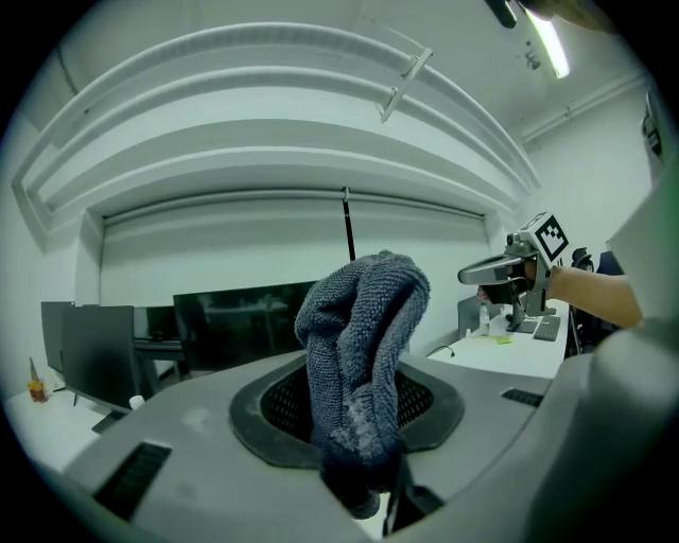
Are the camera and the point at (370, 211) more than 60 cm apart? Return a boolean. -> True
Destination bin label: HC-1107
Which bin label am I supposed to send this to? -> It should go to the bin labelled HC-1107.
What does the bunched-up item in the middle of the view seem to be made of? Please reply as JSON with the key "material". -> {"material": "terry-style fabric"}
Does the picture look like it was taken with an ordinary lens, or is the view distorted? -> The view is strongly distorted, with curved lines and dark corners like a fisheye lens.
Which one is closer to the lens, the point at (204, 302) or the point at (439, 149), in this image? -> The point at (204, 302).
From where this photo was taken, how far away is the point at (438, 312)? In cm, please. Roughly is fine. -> 108 cm.
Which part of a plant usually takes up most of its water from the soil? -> The roots
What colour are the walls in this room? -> White, with a slight greenish tint
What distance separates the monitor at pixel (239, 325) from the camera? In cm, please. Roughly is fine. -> 35 cm.
